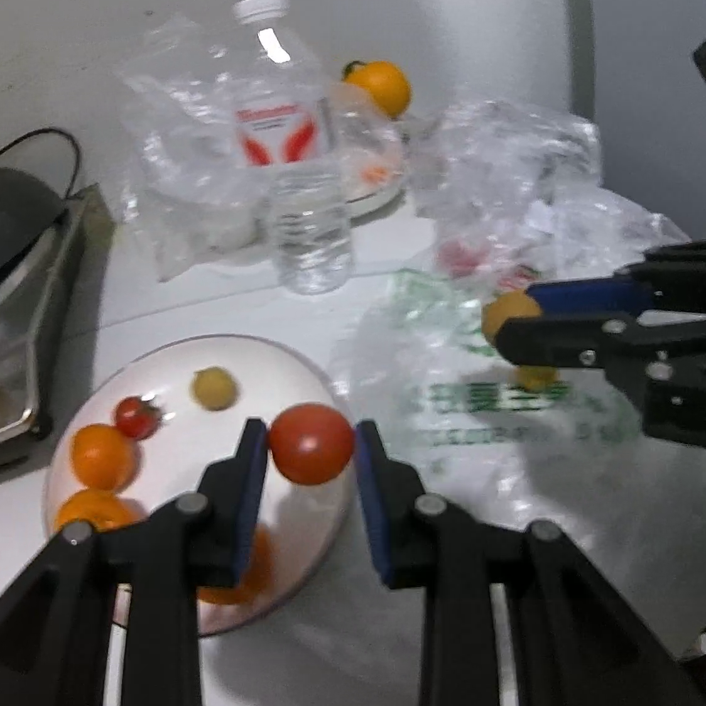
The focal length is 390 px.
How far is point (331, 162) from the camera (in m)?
0.24
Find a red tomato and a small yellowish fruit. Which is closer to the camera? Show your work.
Red tomato: pixel (311, 444), depth ≈ 11.1 cm
Small yellowish fruit: pixel (214, 389), depth ≈ 21.1 cm
Depths: 11.1 < 21.1
Closer: red tomato
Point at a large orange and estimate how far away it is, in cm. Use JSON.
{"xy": [376, 87], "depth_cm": 42.2}
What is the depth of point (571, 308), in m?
0.13
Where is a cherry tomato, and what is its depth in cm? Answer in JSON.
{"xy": [135, 416], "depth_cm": 20.8}
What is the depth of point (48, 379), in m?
0.26
